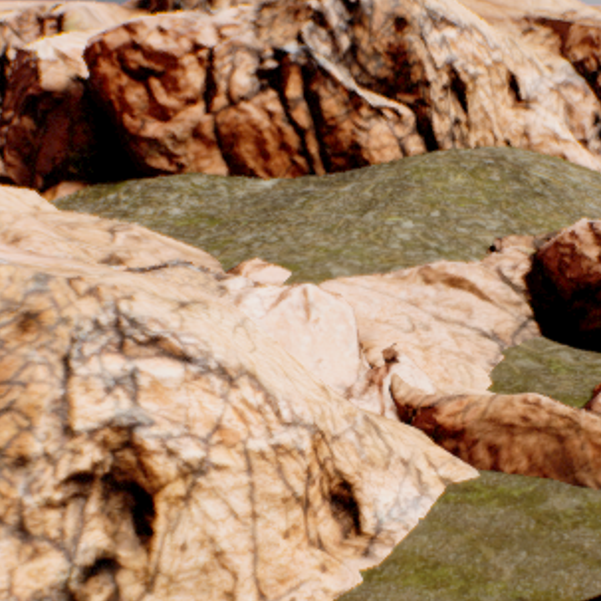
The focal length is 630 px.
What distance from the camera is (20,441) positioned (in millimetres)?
9642

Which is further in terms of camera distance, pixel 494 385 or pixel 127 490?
pixel 494 385

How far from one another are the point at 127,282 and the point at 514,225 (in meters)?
28.0

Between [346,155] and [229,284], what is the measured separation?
108ft

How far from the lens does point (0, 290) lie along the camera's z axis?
11285 millimetres

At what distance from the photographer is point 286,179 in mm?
50059

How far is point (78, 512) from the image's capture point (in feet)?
31.3

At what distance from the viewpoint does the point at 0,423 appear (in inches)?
384

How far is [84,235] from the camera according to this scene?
28.6 m

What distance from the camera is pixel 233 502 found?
10.7 m

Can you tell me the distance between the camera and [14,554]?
8981 millimetres

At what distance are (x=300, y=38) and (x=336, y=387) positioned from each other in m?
38.5

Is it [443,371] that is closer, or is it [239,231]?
[443,371]

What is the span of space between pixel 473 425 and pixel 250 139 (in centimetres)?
3830

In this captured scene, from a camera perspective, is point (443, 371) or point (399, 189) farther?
point (399, 189)

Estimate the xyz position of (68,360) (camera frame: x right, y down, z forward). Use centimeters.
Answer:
(-343, 98, 1051)

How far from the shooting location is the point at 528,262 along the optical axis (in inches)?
1037

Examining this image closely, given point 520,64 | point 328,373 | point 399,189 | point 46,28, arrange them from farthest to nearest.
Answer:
point 46,28 → point 520,64 → point 399,189 → point 328,373

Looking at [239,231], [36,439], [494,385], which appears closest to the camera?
[36,439]

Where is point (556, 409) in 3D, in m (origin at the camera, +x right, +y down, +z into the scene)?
(6.40, 2.71, 14.81)

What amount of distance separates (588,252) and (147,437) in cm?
1942

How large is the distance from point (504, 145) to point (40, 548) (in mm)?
53652

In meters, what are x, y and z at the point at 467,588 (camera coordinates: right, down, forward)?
(3.01, 5.23, 10.68)
